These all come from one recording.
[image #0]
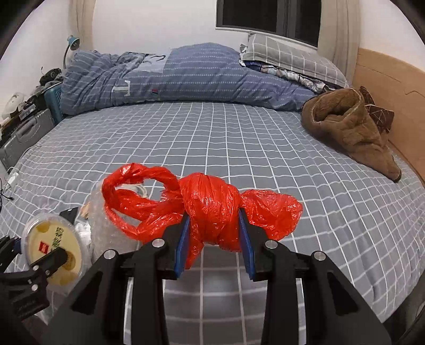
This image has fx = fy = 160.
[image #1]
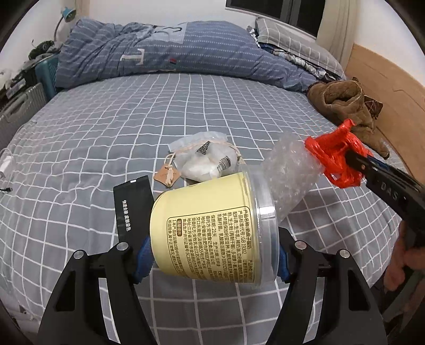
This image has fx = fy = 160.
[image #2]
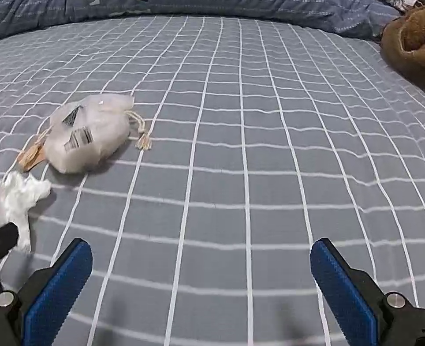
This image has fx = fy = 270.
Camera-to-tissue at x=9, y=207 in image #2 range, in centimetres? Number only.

17.8

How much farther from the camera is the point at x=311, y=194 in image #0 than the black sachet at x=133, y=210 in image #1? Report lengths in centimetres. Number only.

11.2

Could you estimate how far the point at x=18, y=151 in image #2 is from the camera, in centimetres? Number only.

25.7

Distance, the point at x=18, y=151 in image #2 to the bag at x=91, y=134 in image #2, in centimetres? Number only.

12.8

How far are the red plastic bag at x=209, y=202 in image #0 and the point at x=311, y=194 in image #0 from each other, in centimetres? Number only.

28.8

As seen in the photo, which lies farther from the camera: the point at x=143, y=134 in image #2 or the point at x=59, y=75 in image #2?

point at x=59, y=75 in image #2

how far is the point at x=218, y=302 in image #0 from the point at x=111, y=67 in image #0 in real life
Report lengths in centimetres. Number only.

116.5

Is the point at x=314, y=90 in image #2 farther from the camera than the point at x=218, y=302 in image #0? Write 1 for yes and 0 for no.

1

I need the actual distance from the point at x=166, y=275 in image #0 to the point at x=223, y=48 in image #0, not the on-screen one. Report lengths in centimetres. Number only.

96.1

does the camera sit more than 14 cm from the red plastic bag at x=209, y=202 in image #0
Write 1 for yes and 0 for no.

0

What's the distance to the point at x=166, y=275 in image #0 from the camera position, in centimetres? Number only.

6.1

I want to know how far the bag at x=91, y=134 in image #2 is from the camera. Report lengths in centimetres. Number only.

21.9

